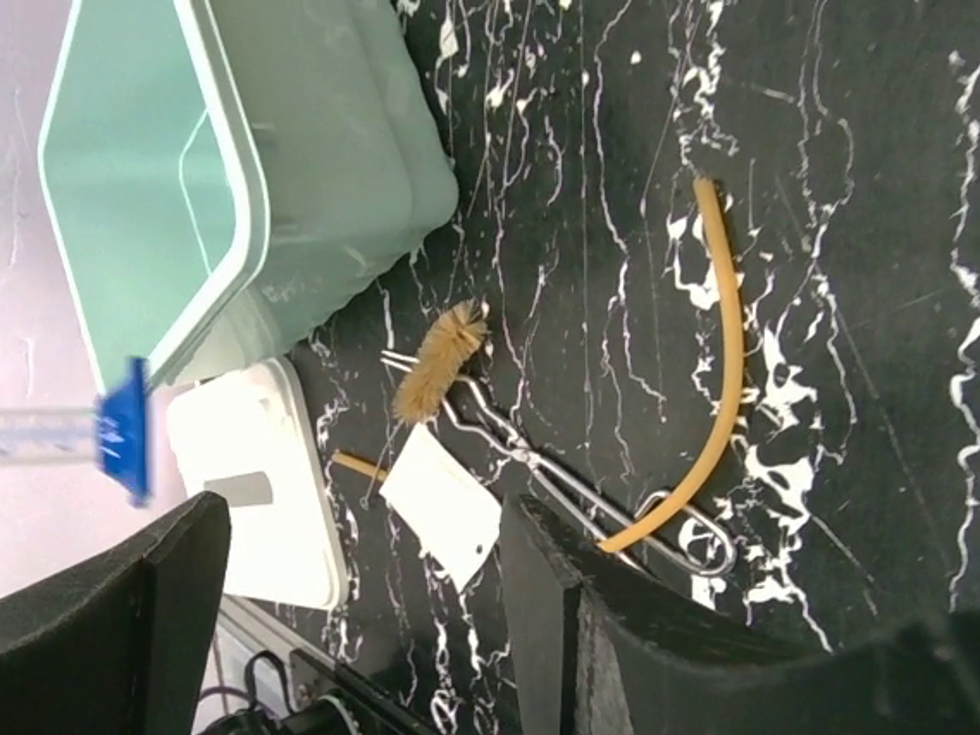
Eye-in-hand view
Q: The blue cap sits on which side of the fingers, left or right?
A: Left.
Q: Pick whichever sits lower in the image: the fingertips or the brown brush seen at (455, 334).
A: The fingertips.
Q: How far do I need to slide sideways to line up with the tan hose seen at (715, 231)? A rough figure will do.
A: Right by 136 millimeters.
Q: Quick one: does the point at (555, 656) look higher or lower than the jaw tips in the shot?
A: Lower.
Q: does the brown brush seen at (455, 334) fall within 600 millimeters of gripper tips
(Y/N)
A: Y.
